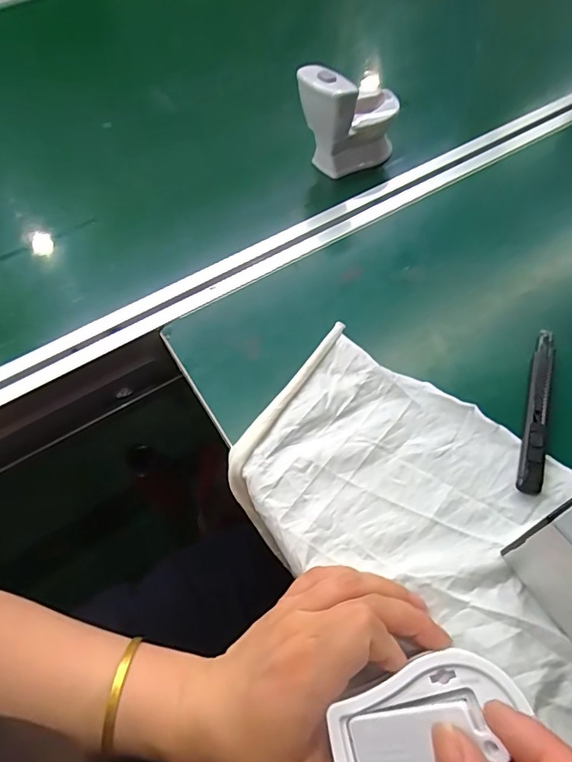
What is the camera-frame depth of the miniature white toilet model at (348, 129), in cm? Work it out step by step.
Edge pixels: (335, 71), (335, 179)
Actual span across the view ≈ 11.4 cm
Apparent span = 179 − 71 = 108 px
Focal length ≈ 480 px
Depth = focal length × actual span / apparent span = 480 × 11.4 / 108 = 50.7 cm
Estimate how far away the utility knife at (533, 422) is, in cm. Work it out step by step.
Edge pixels: (546, 330), (527, 495)
Actual span across the view ≈ 12.0 cm
Apparent span = √((546 − 527)² + (495 − 330)²) = 166 px
Depth = focal length × actual span / apparent span = 480 × 12.0 / 166 = 34.7 cm
